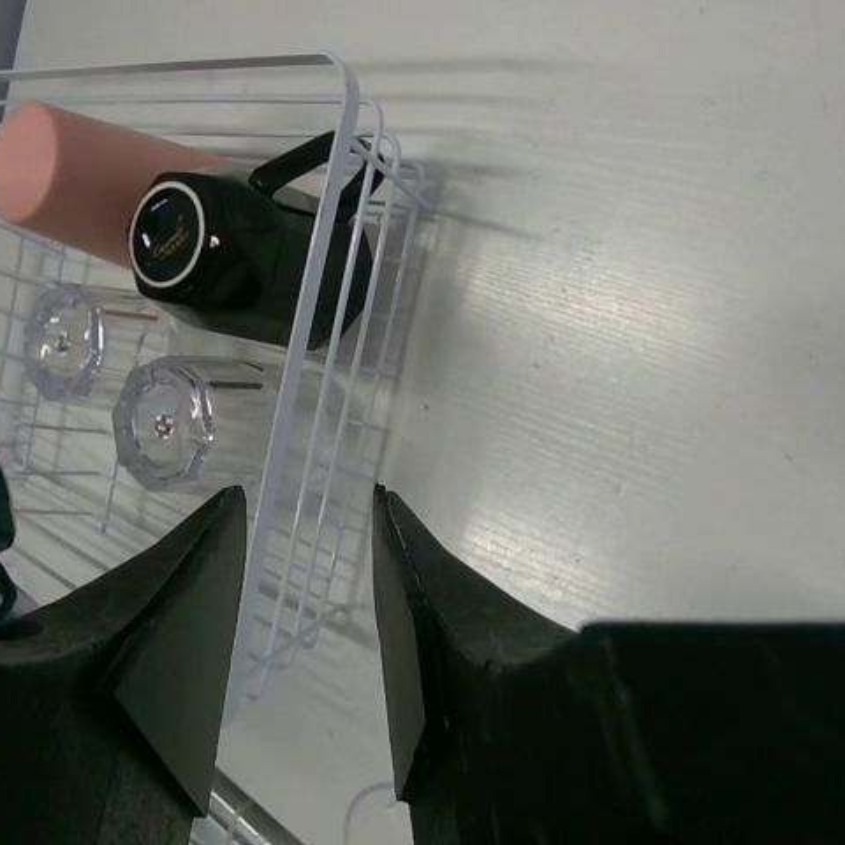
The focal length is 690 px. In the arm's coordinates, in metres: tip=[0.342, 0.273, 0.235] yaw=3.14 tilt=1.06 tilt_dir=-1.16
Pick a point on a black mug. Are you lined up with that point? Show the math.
Black mug: pixel (217, 236)
Where the gripper would land, going straight down: (597, 476)
Gap right in the image ~ -0.118 m
Gap up in the image ~ 0.103 m
Image right, in the arm's axes = (cos(yaw), sin(yaw)) = (cos(3.14), sin(3.14)) = (-1.000, 0.002)
Image up, in the arm's axes = (-sin(yaw), cos(yaw)) = (-0.002, -1.000)
Move = gap right * image right + gap up * image up = -0.118 * (-1.000, 0.002) + 0.103 * (-0.002, -1.000) = (0.118, -0.103) m
New position = tip + move = (0.342, 0.273) + (0.118, -0.103) = (0.460, 0.170) m
Distance to move = sqrt(0.118**2 + (-0.103)**2) = 0.157 m
Lined up (within 0.02 m)? 0.157 >= 0.02, so no
